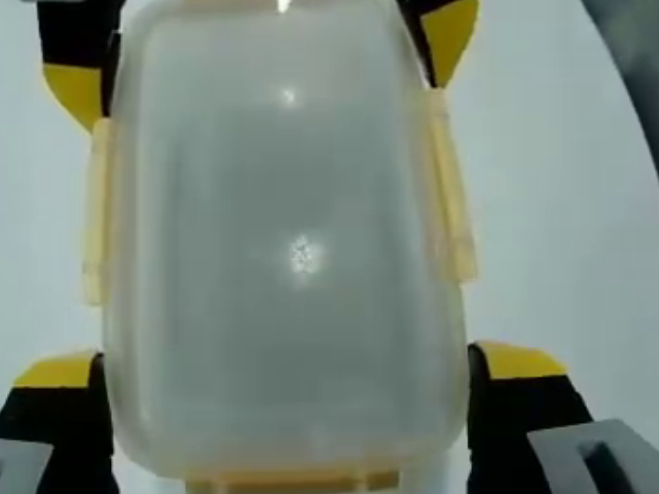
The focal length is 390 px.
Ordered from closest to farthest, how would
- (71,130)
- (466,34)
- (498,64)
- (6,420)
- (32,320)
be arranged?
(6,420) < (466,34) < (32,320) < (71,130) < (498,64)

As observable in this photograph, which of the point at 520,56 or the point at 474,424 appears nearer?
the point at 474,424

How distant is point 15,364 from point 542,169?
31.5 cm

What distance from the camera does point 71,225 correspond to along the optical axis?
7.01 inches

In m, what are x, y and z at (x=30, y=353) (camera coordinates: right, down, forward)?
(-0.156, 0.067, 0.164)

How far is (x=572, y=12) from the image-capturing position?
22.7cm

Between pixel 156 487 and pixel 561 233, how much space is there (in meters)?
0.248

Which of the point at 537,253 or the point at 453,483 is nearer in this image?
the point at 453,483

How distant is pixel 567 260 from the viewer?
191mm

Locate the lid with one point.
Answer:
(303,259)

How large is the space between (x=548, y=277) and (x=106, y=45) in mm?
221

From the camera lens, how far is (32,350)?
164 millimetres

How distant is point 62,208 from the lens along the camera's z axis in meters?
0.179

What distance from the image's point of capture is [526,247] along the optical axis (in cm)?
19.1

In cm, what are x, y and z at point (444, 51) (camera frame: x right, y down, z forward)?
(3.9, -6.1, 11.2)

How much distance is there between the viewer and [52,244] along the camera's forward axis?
17.5 centimetres

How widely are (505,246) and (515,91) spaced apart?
95mm

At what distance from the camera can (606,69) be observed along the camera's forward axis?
21.8cm
